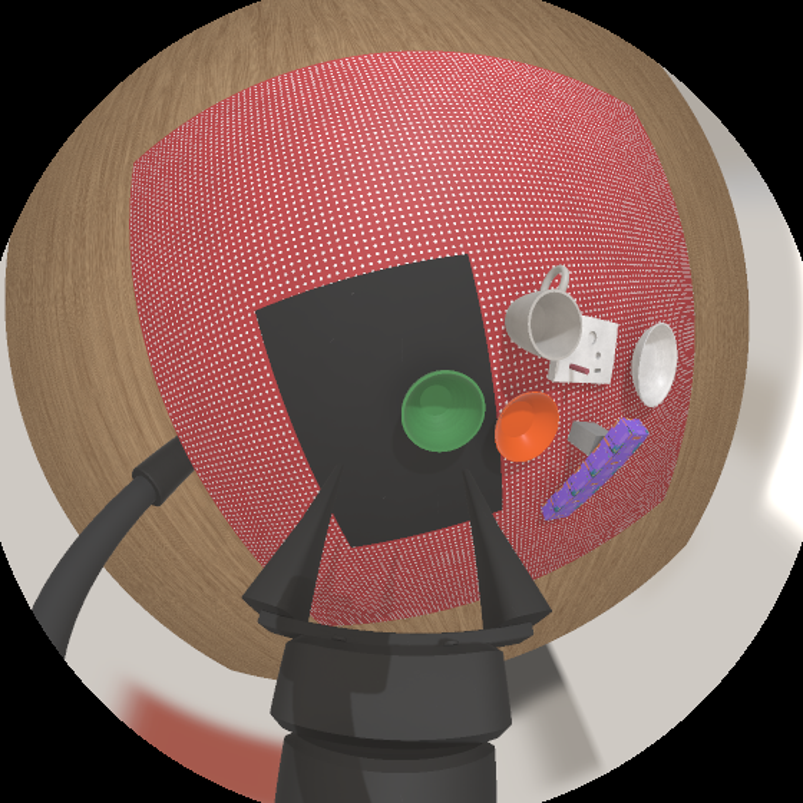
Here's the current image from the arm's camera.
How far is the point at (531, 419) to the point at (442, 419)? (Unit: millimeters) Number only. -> 136
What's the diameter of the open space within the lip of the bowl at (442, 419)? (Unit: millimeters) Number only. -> 88
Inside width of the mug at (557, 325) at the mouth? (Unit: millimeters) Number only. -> 72
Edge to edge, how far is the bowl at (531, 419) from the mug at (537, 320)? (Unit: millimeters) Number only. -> 46
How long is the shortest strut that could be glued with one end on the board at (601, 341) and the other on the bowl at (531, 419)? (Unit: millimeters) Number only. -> 28
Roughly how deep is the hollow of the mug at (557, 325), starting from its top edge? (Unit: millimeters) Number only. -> 64
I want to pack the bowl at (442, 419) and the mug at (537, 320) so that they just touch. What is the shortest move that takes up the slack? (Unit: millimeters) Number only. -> 72
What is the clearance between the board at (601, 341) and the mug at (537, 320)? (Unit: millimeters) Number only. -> 9
